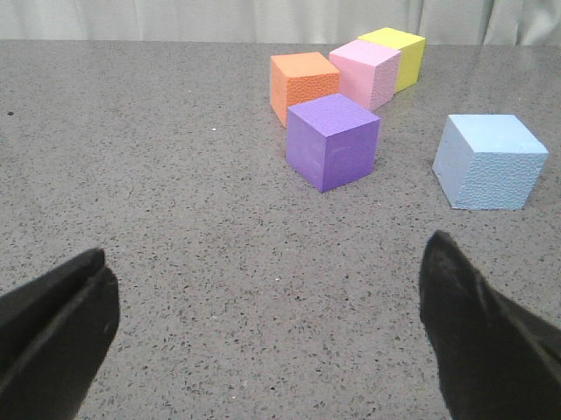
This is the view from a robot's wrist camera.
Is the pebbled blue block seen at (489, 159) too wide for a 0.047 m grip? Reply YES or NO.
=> YES
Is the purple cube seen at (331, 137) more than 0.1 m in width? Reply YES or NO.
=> NO
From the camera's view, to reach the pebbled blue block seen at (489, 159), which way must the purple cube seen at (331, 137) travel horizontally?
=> right
